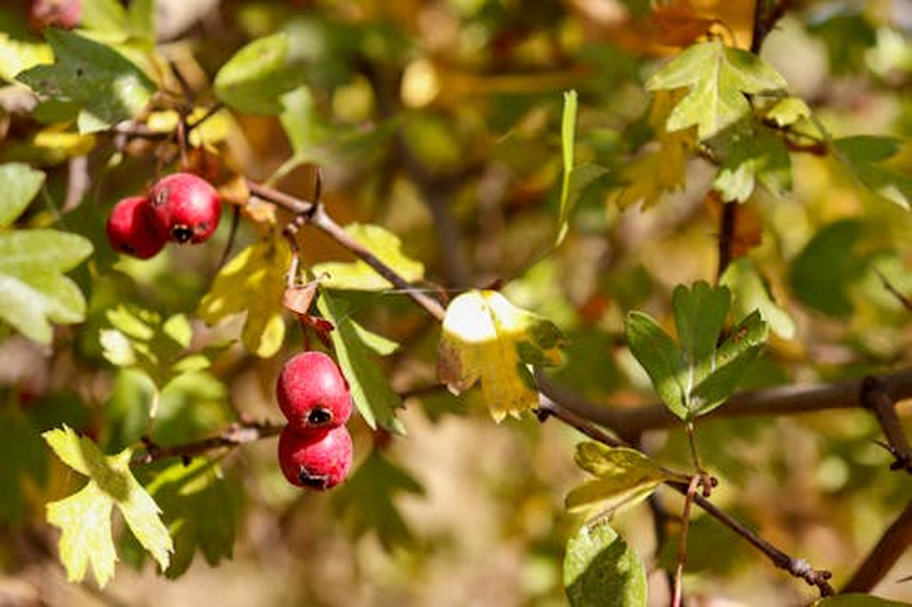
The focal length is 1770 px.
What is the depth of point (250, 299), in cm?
29.2
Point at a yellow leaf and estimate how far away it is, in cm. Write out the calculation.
Position in the image: (495, 350)
Endpoints: (447, 307), (537, 390)
Apparent size = sqrt((537 - 447)^2 + (390 - 307)^2) = 122 px
True size ≈ 1.9 cm
Depth = focal length * true size / apparent size = 1770 * 1.9 / 122 = 27.6 cm
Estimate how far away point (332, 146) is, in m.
0.327
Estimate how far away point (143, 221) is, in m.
0.278
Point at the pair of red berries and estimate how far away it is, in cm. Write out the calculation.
Position in the image: (314, 421)
Endpoints: (310, 352), (318, 489)
Apparent size = sqrt((318 - 310)^2 + (489 - 352)^2) = 137 px
True size ≈ 2.0 cm
Depth = focal length * true size / apparent size = 1770 * 2.0 / 137 = 25.8 cm
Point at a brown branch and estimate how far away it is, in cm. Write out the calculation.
Position in the image: (210, 442)
Endpoints: (132, 462), (283, 425)
Apparent size = sqrt((283 - 132)^2 + (462 - 425)^2) = 155 px
True size ≈ 2.5 cm
Depth = focal length * true size / apparent size = 1770 * 2.5 / 155 = 28.5 cm
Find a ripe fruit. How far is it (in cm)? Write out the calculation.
Position in the image: (312, 392)
Endpoints: (294, 356), (331, 425)
Apparent size = sqrt((331 - 294)^2 + (425 - 356)^2) = 78 px
True size ≈ 1.1 cm
Depth = focal length * true size / apparent size = 1770 * 1.1 / 78 = 25.0 cm
